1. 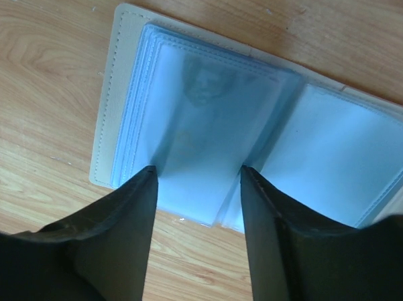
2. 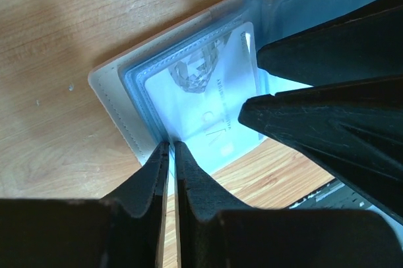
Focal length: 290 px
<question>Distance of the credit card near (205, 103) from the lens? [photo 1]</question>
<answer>5.1 inches</answer>
